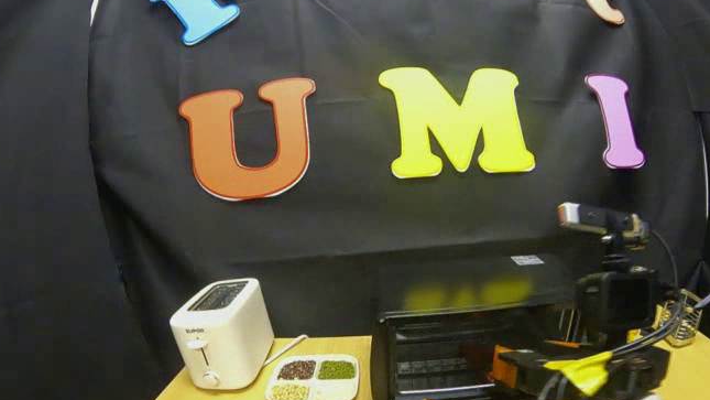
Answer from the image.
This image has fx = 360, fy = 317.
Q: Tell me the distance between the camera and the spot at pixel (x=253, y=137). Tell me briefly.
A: 730 millimeters from the camera.
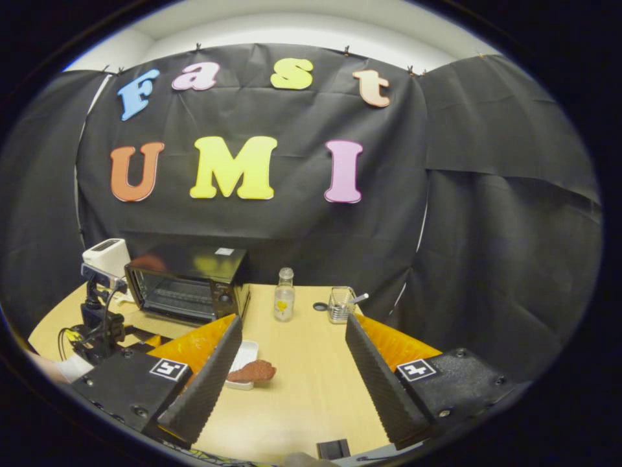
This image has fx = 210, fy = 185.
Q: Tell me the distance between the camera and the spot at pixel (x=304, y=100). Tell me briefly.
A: 708 millimeters from the camera.
